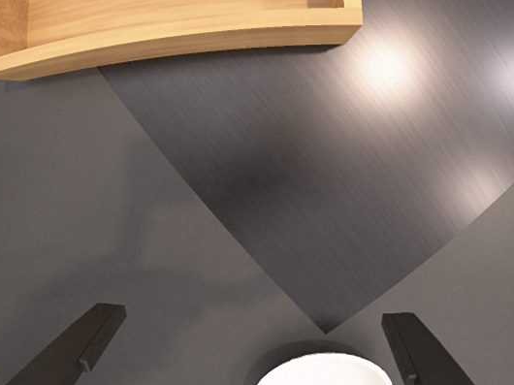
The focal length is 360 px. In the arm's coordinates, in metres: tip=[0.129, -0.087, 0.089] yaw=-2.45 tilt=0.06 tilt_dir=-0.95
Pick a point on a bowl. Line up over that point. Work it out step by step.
Bowl: at (325, 381)
Spot straight below the gripper: (265, 225)
Gap right in the image ≈ 0.036 m
Gap up in the image ≈ -0.105 m
Image right, in the arm's axes = (cos(yaw), sin(yaw)) = (cos(-2.45), sin(-2.45)) = (-0.770, -0.638)
Image up, in the arm's axes = (-sin(yaw), cos(yaw)) = (0.638, -0.770)
Move = gap right * image right + gap up * image up = 0.036 * (-0.770, -0.638) + (-0.105) * (0.638, -0.770) = (-0.095, 0.058) m
Goal = tip + move = (0.129, -0.087) + (-0.095, 0.058) = (0.034, -0.029) m
Length of the move = sqrt((-0.095)^2 + 0.058^2) = 0.111 m
Lined up before moving (within 0.02 m)? 0.111 >= 0.02, so no
